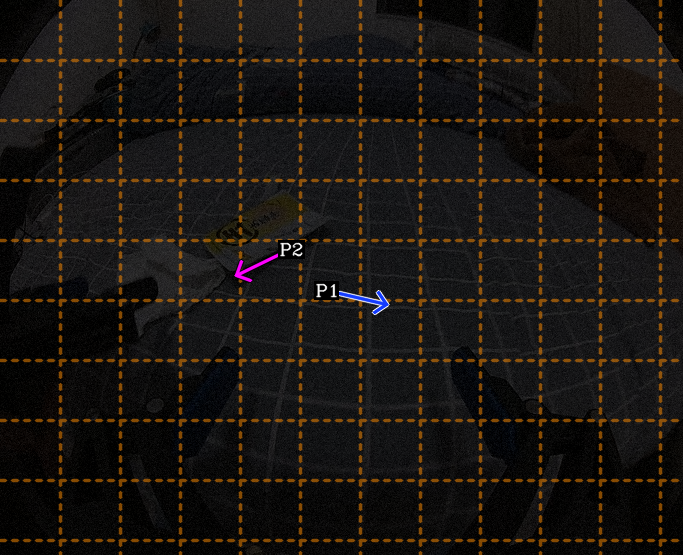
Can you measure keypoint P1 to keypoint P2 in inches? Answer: 5.0in.
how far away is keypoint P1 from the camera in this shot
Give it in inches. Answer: 7.6in.
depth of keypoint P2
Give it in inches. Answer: 8.4in.
